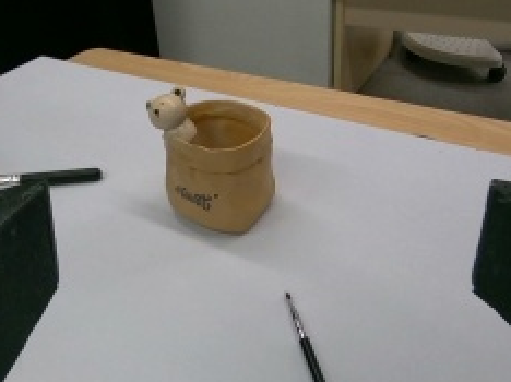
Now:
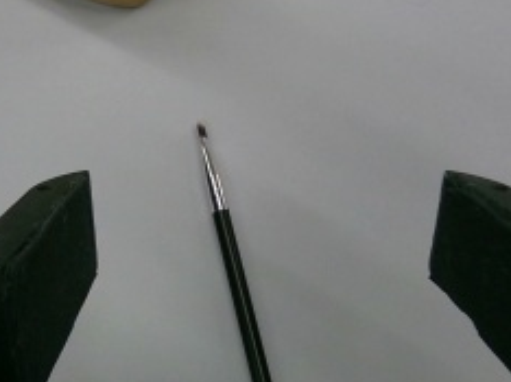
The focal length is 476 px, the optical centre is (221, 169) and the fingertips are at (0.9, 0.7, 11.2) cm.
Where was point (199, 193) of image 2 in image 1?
[289, 331]
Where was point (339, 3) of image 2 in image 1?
[367, 222]
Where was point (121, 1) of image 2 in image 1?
[236, 230]
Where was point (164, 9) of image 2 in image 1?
[260, 233]
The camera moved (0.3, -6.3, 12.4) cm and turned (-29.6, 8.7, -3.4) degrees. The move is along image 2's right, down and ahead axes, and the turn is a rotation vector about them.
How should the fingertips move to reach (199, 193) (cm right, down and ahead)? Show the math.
Same point in image 1: (289, 331)
Lens distortion: small
Corrected for the turn = (289, 331) rotated by (29.6, -8.7, 3.4) degrees = (212, 79)
Disparity in y = 79 - 193 = -114 px
Pixels from centre = 79 - 169 = -90 px
Depth = (focal length × move down - pixels from centre × move ahead) / disparity = (476 × (-6.3) - (-90) × 12.4) / (-114) = (-2998.8 - (-1116)) / (-114) = -1882.8 / (-114) = 16.5 cm
Right of the camera = (x - centre x) × depth / focal length = (199 - 221) × 16.5 / 476 = -0.8 cm
Down from the camera = (y - centre y) × depth / focal length = (193 - 169) × 16.5 / 476 = 0.8 cm
Offset = (right, down, depth) - fingertips = (-0.8, 0.8, 16.5) - (0.9, 0.7, 11.2) = (-1.7, 0.1, 5.3) cm
Between the fingers? no
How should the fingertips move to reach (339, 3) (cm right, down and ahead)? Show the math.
Same point in image 1: (367, 222)
Lens distortion: small
Corrected for the turn = (367, 222) rotated by (29.6, -8.7, 3.4) degrees = (301, -26)
Disparity in x = 301 - 339 = -38 px
Pixels from centre = 301 - 221 = 80 px
Depth = (focal length × move right - pixels from centre × move ahead) / disparity = (476 × 0.3 - 80 × 12.4) / (-38) = (142.8 - 992) / (-38) = -849.2 / (-38) = 22.3 cm
Right of the camera = (x - centre x) × depth / focal length = (339 - 221) × 22.3 / 476 = 5.5 cm
Down from the camera = (y - centre y) × depth / focal length = (3 - 169) × 22.3 / 476 = -7.8 cm
Offset = (right, down, depth) - fingertips = (5.5, -7.8, 22.3) - (0.9, 0.7, 11.2) = (4.6, -8.5, 11.1) cm
Between the fingers? no
